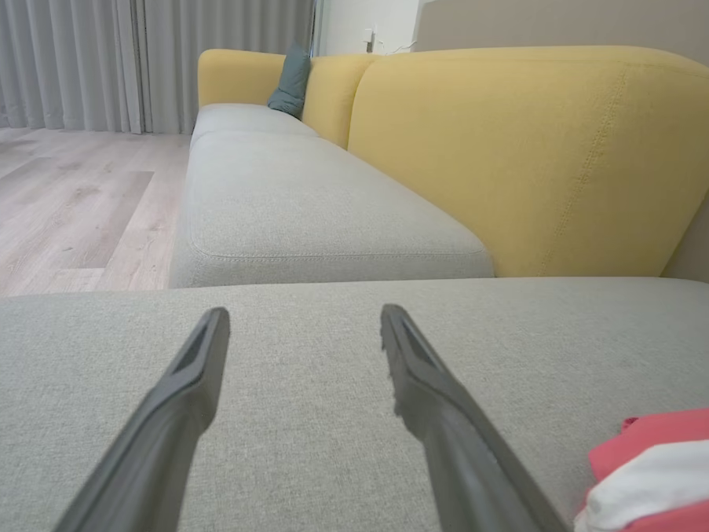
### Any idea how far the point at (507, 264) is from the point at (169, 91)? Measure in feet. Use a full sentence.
The distance from the point at (507, 264) to the point at (169, 91) is 11.2 feet.

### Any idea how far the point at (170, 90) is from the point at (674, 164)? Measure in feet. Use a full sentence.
The distance from the point at (170, 90) to the point at (674, 164) is 11.6 feet.

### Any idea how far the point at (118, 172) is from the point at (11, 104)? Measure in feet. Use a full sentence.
The distance from the point at (118, 172) to the point at (11, 104) is 6.0 feet.

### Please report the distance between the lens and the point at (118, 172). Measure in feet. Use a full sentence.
The depth at the point at (118, 172) is 6.7 feet.

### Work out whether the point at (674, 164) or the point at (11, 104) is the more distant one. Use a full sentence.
As for the point at (674, 164) and the point at (11, 104), the farther away is the point at (11, 104).

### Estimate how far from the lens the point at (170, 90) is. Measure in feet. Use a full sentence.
The photo places the point at (170, 90) at a depth of 10.4 feet.

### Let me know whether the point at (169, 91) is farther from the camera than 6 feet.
yes

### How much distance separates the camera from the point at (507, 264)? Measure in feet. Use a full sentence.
The point at (507, 264) appears at a camera distance of 2.5 feet.

